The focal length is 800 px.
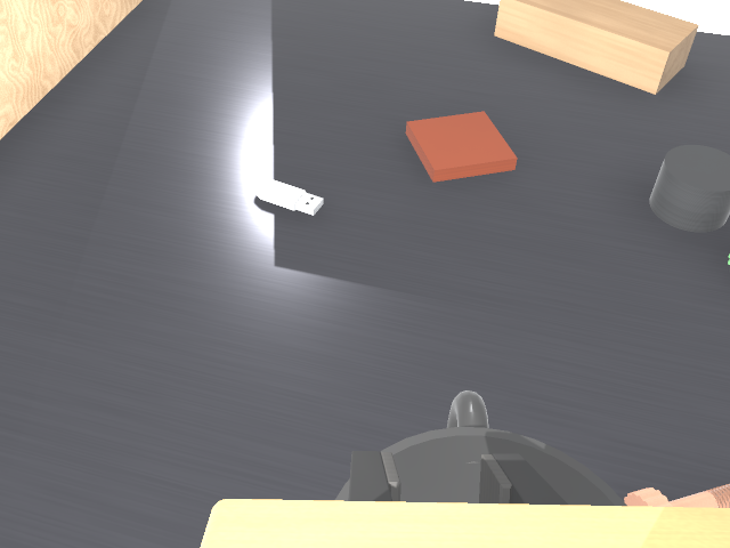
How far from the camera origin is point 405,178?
0.483m

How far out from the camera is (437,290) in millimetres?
415

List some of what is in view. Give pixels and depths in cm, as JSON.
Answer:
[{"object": "cylinder", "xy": [697, 187], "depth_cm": 43.8}, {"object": "bolt", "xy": [718, 497], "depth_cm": 31.6}, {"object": "block", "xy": [601, 37], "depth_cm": 56.3}, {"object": "tile", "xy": [460, 146], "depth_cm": 49.3}, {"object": "plug", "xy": [288, 196], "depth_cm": 45.5}]

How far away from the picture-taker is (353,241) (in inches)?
17.33

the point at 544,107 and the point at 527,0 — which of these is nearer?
the point at 544,107

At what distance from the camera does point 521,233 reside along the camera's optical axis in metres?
0.450

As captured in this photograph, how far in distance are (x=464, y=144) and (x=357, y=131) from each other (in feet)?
0.233

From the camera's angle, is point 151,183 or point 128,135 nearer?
point 151,183

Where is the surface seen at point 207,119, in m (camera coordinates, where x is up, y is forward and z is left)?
(0.102, 0.521, 0.104)

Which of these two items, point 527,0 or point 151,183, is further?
point 527,0

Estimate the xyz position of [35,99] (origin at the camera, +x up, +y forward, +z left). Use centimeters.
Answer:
(11.7, 52.6, 22.1)

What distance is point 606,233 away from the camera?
17.84 inches

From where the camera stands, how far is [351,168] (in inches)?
19.23

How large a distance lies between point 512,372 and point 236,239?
0.166 metres

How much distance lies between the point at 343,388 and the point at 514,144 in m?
0.225

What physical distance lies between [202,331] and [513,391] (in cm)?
15.2

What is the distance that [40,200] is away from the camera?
455mm

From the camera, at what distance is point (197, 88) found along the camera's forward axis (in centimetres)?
54.8
